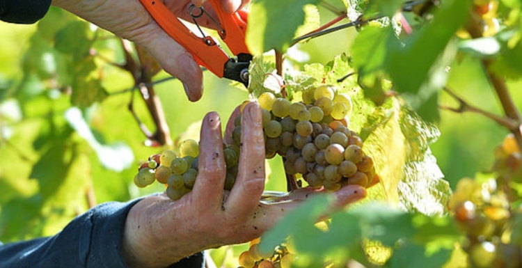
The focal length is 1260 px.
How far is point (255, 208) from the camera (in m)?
0.86
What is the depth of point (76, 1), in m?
1.02
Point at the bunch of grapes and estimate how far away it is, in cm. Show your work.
Location: (287, 138)
Opposite edges: (138, 171), (358, 136)
Span in pixels = sqrt((358 - 138)^2 + (171 - 136)^2) = 223 px
True span ≈ 15.5 cm
Depth = focal length * true span / span in pixels = 1260 * 15.5 / 223 = 87.6 cm
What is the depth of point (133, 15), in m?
1.01
